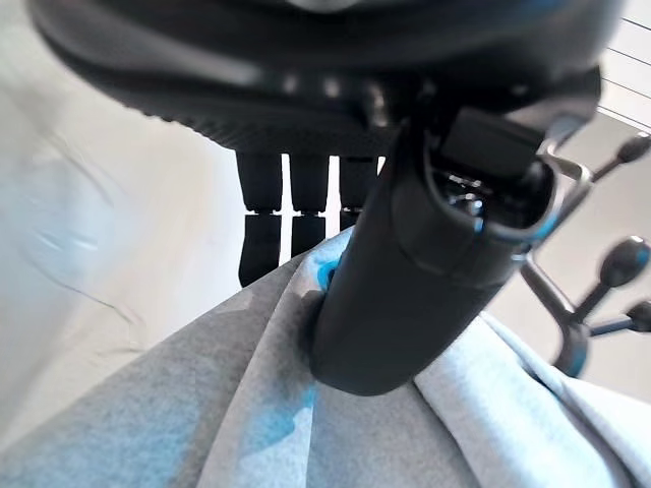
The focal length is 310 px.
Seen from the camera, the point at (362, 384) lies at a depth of 3.3 inches.
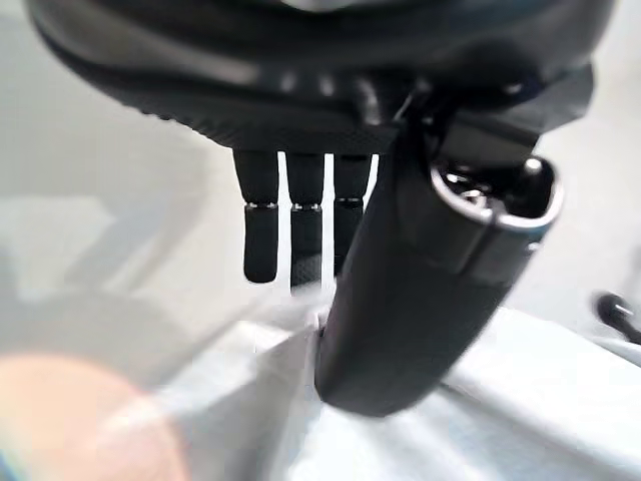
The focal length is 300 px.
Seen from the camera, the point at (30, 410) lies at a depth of 8.2 inches.
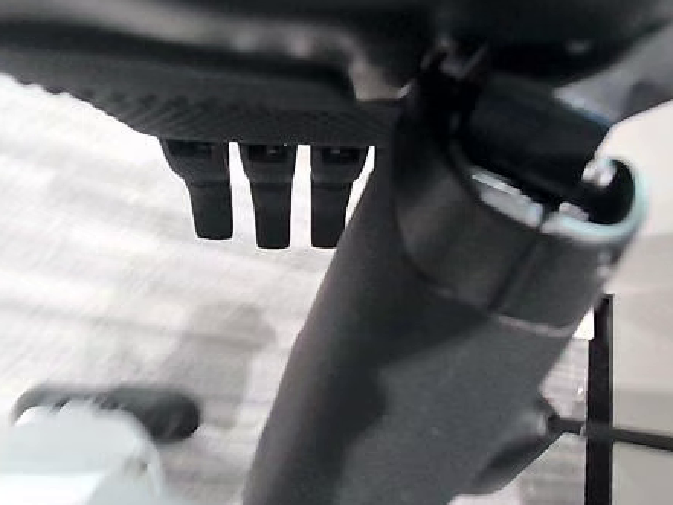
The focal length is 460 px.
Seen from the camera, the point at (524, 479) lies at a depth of 30.9 inches.
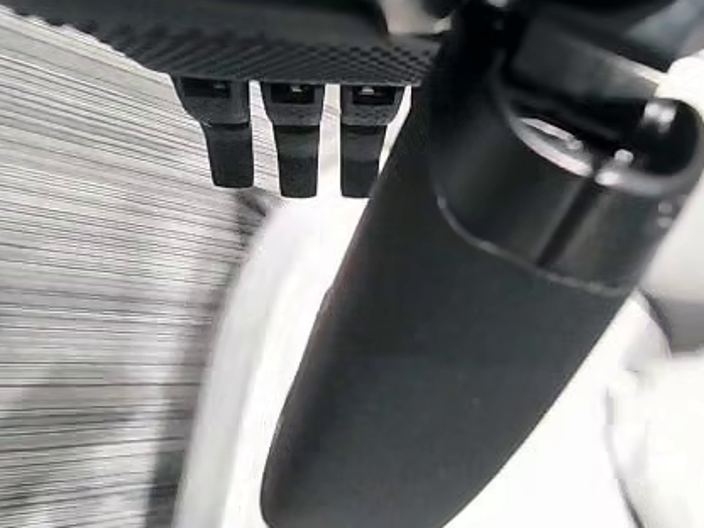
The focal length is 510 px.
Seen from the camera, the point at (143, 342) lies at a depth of 25.2 inches.
